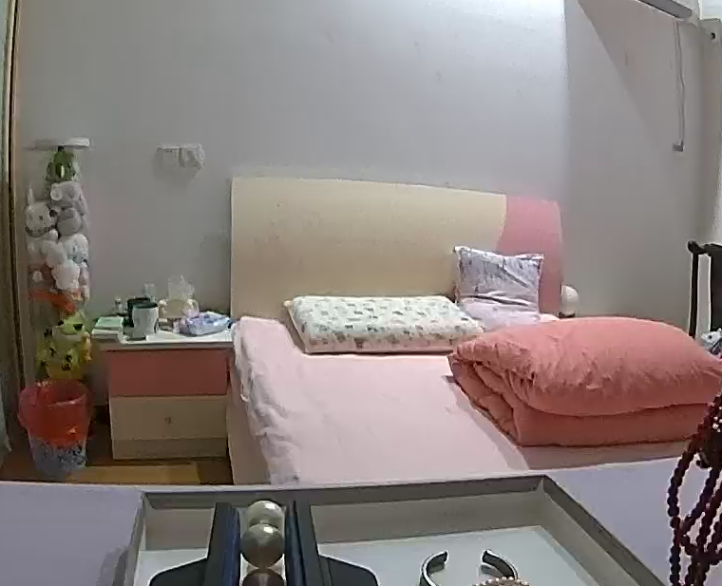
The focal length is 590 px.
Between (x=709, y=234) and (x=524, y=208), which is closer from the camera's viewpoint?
(x=524, y=208)

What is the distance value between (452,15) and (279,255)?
4.338 ft

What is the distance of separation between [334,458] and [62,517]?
2.814 ft

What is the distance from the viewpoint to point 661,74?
2.729 metres

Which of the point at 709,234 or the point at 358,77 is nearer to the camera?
the point at 358,77

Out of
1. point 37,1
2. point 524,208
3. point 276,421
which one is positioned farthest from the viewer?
point 524,208

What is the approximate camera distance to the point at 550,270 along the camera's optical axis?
256.2cm

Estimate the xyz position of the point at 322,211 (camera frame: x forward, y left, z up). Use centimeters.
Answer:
(228.0, 14.5, 32.0)

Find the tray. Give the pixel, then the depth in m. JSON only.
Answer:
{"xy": [625, 564], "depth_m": 0.341}

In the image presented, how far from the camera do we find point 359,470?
3.793 ft

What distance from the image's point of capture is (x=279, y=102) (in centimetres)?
223.0

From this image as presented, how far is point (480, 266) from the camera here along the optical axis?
2.381 meters

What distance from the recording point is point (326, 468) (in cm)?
115.3

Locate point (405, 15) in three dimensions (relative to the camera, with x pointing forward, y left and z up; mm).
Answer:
(2317, -226, 1189)

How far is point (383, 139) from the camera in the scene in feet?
7.757

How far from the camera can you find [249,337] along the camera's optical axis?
2.024 metres

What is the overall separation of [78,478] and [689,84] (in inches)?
139.42

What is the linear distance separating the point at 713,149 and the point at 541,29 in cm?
124.1
